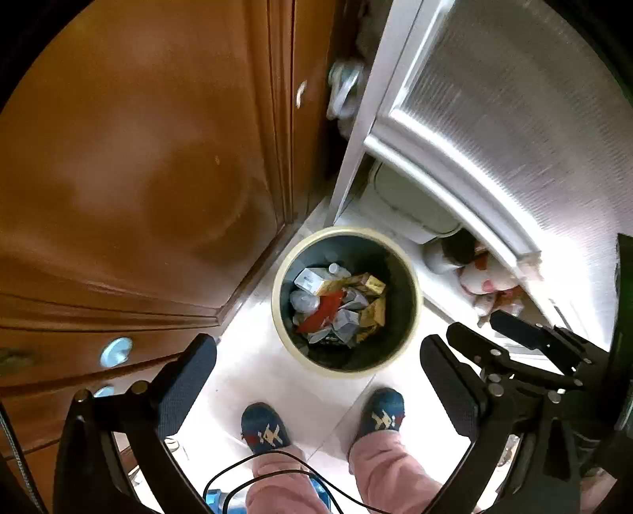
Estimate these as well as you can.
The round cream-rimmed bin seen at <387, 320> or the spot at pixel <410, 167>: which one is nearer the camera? the spot at pixel <410, 167>
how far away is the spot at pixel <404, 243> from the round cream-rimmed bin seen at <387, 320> 16.1 cm
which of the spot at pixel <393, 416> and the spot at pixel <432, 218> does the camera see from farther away the spot at pixel <393, 416>
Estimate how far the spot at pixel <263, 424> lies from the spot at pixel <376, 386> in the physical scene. 27.2 cm
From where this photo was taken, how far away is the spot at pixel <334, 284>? 47.3 cm
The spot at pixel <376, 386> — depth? 51.2 cm
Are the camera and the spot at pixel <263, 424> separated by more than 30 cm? yes
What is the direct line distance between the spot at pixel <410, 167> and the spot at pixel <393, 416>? 51.3 cm
